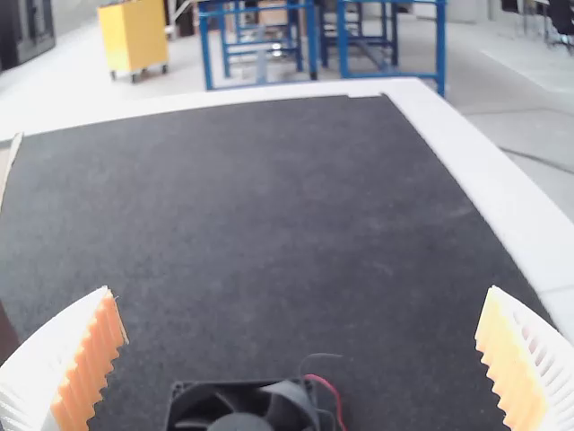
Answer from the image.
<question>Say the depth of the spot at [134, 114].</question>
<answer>It's about 39.1 inches away.</answer>
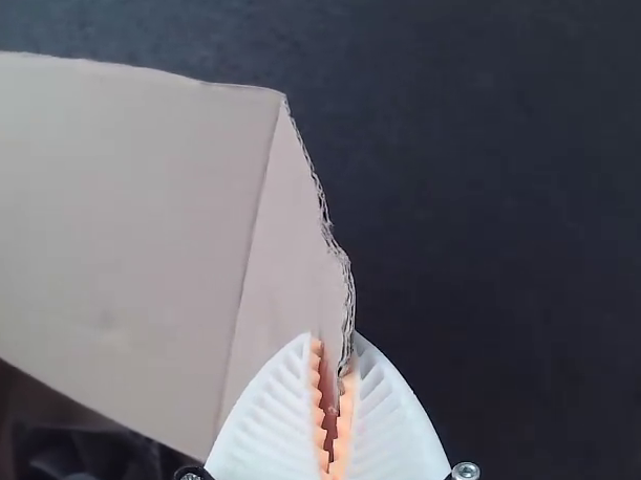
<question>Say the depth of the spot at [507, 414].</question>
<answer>It's about 10.7 inches away.</answer>
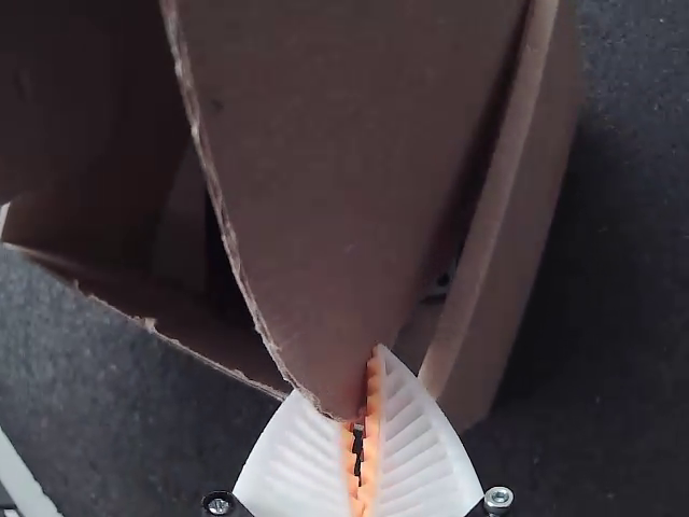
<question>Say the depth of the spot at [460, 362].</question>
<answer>It's about 5.1 inches away.</answer>
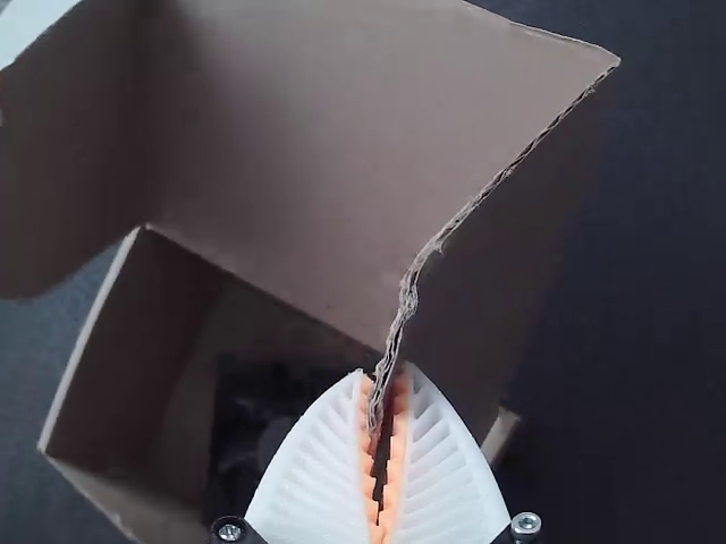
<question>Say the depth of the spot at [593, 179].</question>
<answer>It's about 12.8 inches away.</answer>
